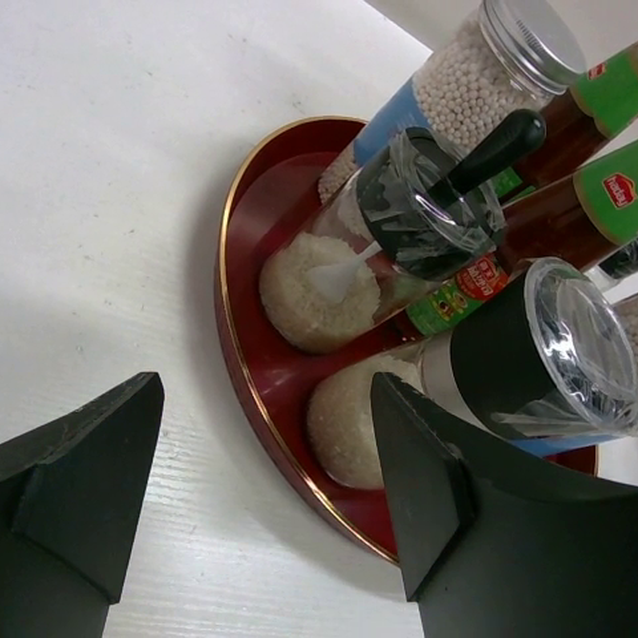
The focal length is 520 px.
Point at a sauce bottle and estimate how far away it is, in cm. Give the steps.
Location: (597, 209)
Opposite edges: (543, 187), (587, 268)
Size in the image = √((587 - 543)² + (268 - 187)²) = 92 px
True size ≈ 4.4 cm
Depth = focal length · true size / size in the image = 520 · 4.4 / 92 = 24.9 cm
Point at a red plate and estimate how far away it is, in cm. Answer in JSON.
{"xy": [271, 198], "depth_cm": 31.2}
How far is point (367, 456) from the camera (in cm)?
23.0
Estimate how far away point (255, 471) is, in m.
0.24
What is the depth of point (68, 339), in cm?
21.6
